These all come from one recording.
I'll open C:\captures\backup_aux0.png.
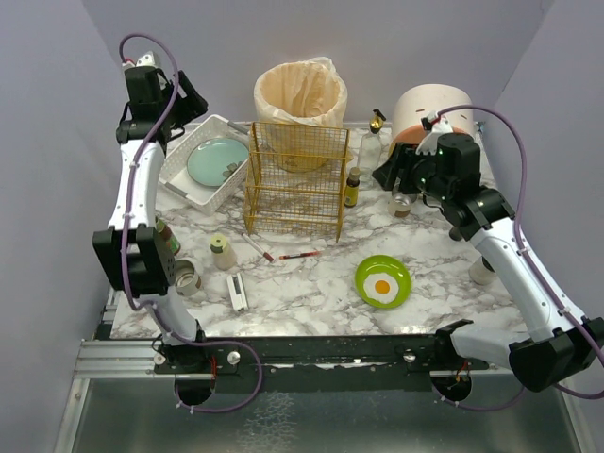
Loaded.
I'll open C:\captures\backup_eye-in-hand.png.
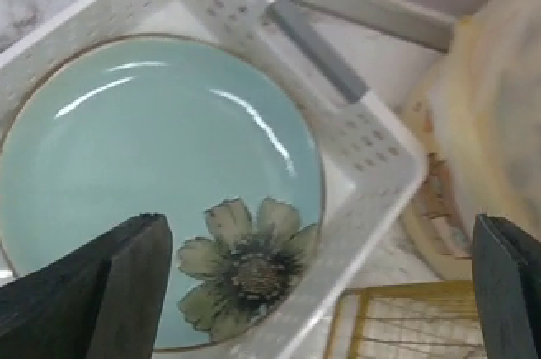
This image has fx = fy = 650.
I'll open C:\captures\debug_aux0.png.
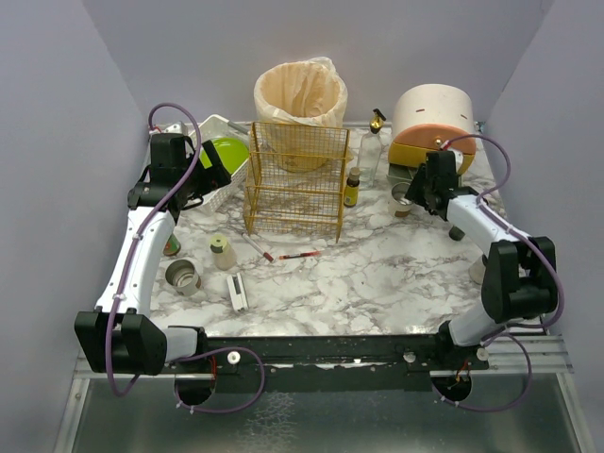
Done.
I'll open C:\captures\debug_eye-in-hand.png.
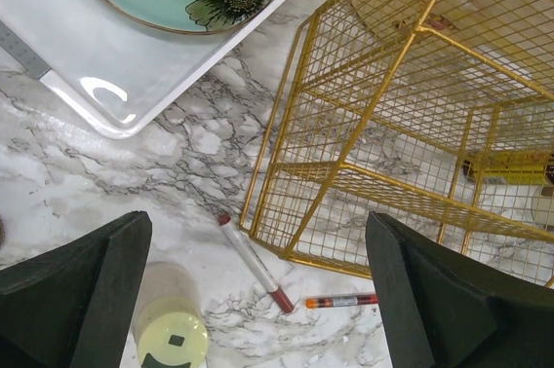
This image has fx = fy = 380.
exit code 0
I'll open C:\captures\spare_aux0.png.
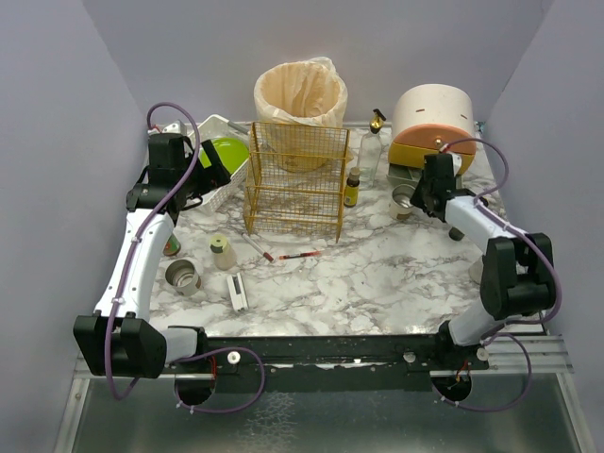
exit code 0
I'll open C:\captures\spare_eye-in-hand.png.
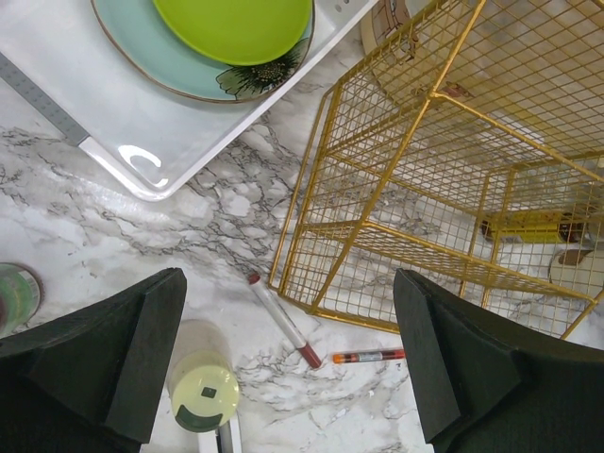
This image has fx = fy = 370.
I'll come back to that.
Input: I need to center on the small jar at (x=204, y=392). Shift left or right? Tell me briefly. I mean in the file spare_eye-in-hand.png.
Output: Left, I think.
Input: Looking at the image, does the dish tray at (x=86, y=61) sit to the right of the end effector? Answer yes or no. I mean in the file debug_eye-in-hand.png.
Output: no
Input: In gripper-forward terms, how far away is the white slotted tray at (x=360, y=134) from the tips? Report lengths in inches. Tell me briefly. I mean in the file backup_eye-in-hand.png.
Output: Estimated 8.0 in.
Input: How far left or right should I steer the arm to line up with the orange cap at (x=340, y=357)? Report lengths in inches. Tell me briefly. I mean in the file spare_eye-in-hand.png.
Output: Approximately 1.8 in right.
